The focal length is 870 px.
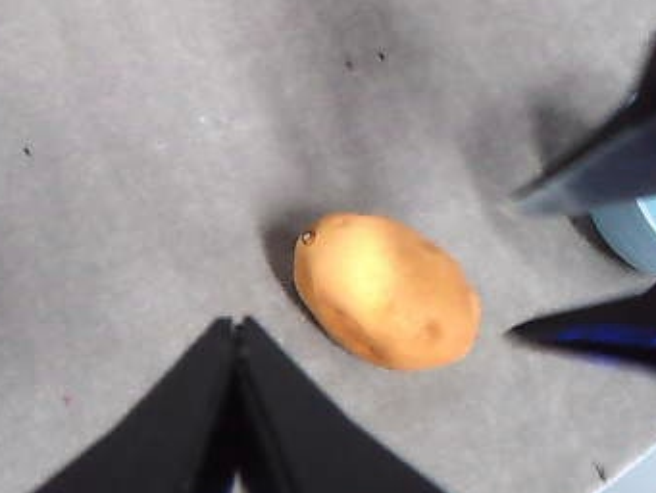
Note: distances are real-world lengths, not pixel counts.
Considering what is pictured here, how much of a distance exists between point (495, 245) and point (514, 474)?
0.120 metres

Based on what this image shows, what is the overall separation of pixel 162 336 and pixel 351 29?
0.214m

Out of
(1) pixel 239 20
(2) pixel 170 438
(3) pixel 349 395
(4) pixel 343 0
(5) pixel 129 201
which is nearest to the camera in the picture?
(2) pixel 170 438

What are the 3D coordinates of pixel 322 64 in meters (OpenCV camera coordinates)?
(-0.003, -0.100, 0.476)

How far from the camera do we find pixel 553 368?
48.8cm

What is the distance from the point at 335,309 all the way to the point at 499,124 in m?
0.190

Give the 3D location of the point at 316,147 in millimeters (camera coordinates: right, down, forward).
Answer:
(-6, -52, 457)

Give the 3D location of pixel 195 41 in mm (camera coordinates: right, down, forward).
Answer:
(-68, -106, 440)

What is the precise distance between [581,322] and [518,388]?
0.388 ft

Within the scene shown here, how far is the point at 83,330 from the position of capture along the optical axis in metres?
0.368

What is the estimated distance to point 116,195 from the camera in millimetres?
394

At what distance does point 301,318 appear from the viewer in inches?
16.66

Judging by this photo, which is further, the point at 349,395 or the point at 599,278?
the point at 599,278

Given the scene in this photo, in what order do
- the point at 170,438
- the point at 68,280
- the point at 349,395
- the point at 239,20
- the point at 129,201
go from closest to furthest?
1. the point at 170,438
2. the point at 68,280
3. the point at 129,201
4. the point at 349,395
5. the point at 239,20

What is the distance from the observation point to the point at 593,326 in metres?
0.358

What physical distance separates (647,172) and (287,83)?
0.190 m

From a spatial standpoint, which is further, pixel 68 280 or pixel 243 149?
pixel 243 149

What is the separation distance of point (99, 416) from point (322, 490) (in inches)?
11.69

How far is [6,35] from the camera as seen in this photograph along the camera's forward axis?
1.279ft

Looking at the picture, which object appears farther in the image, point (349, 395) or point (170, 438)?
point (349, 395)

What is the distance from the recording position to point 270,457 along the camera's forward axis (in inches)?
3.61

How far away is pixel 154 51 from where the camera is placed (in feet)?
1.399

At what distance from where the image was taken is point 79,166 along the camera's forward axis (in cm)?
38.9
